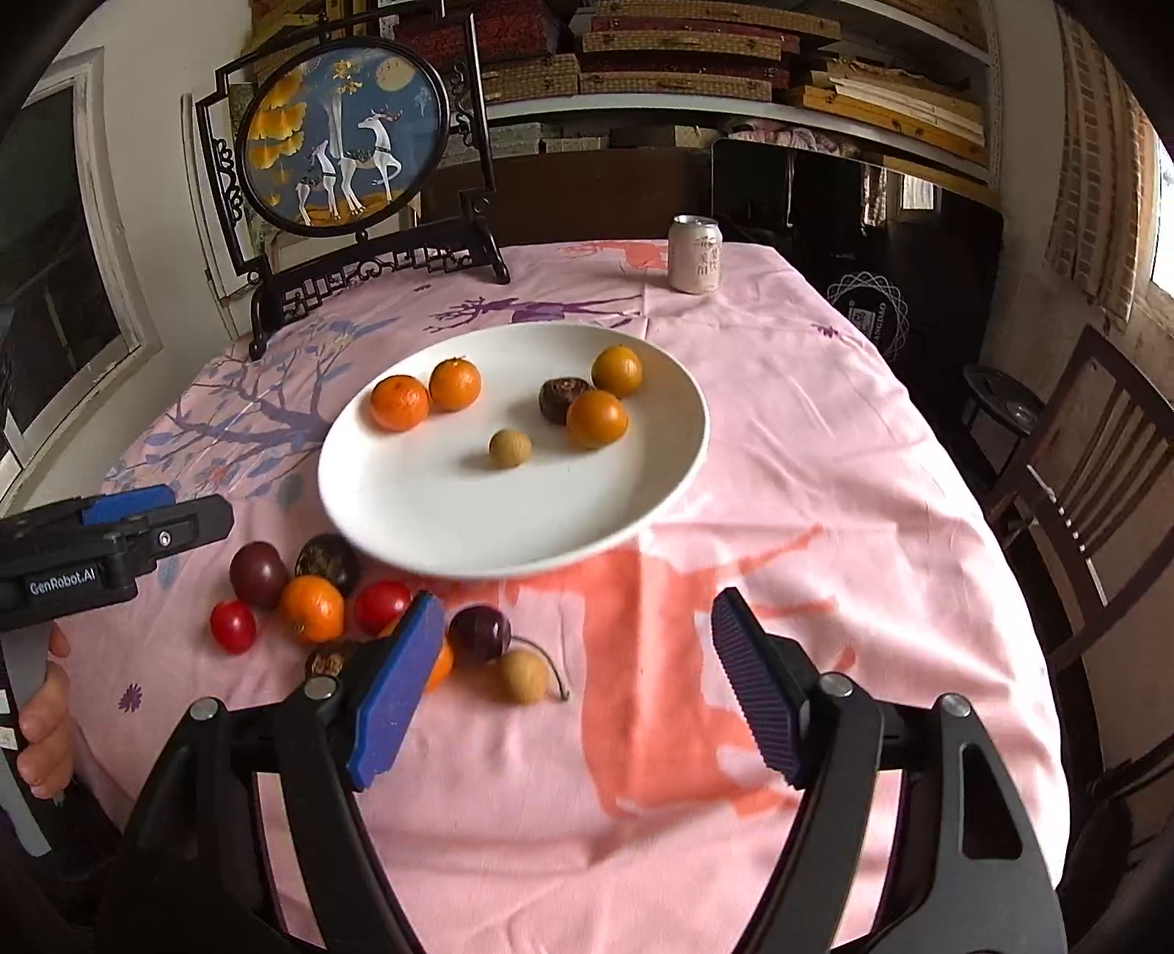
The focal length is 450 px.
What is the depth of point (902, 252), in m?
0.914
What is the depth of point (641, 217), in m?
1.074
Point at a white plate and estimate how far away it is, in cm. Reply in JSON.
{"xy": [441, 529], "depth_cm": 25.3}
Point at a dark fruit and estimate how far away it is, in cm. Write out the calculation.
Position in the image: (562, 398)
Edge pixels: (544, 418), (574, 377)
Size in the image = sqrt((574 - 544)^2 + (418 - 377)^2) = 51 px
Real size ≈ 3.6 cm
Depth = focal length * real size / size in the image = 450 * 3.6 / 51 = 31.8 cm
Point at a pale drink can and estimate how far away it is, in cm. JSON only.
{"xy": [695, 254], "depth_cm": 46.7}
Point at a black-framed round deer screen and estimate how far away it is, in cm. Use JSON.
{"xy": [345, 133], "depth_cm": 41.2}
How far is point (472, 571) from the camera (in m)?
0.195
